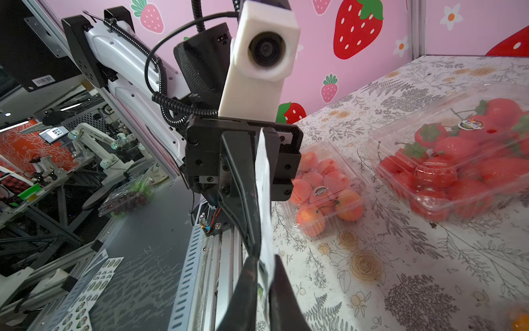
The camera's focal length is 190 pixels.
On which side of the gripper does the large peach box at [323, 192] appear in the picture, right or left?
right
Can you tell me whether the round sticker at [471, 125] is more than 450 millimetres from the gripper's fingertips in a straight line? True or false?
false
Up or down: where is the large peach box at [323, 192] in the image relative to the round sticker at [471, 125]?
down
